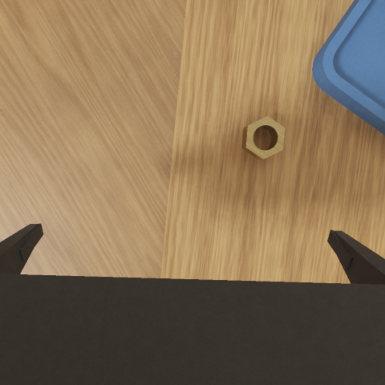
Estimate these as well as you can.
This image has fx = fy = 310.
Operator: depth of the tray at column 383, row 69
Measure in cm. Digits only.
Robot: 17.1
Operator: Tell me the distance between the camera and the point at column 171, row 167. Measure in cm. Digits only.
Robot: 17.1
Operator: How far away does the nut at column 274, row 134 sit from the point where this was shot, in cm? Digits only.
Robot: 16.7
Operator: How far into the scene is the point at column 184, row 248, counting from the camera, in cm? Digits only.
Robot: 17.6
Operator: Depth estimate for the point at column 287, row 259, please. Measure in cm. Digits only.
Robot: 18.0
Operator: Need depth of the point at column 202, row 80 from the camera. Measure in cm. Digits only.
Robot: 16.8
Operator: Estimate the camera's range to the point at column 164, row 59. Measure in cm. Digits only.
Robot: 16.8
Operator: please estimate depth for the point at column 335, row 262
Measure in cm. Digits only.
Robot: 18.2
